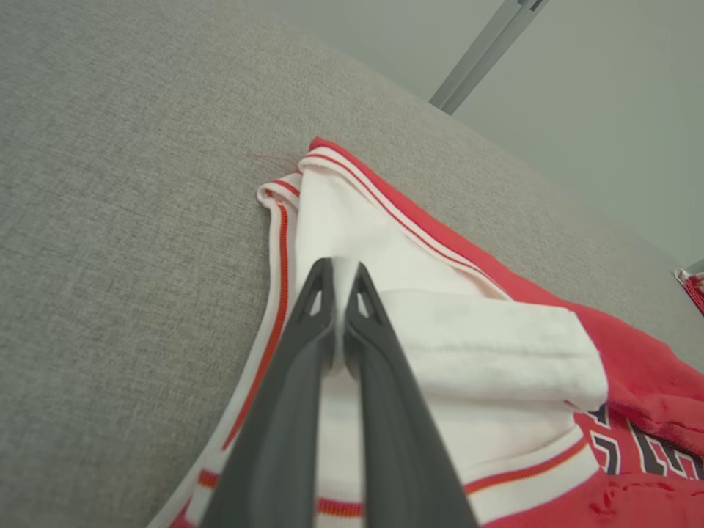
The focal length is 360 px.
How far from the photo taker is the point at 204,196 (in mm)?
139

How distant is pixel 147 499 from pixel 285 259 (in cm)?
8.6

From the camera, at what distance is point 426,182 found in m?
0.231

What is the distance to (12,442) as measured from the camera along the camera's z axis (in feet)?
0.259

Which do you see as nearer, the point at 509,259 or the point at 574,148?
the point at 509,259

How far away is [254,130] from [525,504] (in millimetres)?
194

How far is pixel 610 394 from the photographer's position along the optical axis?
0.634 feet

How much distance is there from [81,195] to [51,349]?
0.053 m

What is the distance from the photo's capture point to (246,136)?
169 mm

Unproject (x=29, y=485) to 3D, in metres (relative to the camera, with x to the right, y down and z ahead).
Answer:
(-0.076, 0.053, 0.078)

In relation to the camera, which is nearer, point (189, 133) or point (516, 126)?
point (189, 133)

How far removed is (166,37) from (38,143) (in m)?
0.107

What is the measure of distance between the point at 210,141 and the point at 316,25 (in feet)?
1.704

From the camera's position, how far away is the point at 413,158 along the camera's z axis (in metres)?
0.243

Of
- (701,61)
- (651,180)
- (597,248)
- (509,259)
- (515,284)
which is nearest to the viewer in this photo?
(515,284)

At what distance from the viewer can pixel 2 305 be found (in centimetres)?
8.9

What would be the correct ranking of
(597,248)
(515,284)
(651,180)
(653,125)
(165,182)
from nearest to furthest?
(165,182) → (515,284) → (597,248) → (653,125) → (651,180)

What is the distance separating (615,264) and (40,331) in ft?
1.309

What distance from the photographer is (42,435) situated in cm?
8.3

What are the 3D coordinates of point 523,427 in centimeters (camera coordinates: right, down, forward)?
(6.5, 6.2, 14.2)

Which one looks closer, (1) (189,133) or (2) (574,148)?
(1) (189,133)

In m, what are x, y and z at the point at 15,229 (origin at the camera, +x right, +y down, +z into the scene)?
(-0.102, -0.010, 0.099)

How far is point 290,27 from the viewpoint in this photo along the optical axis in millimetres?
279
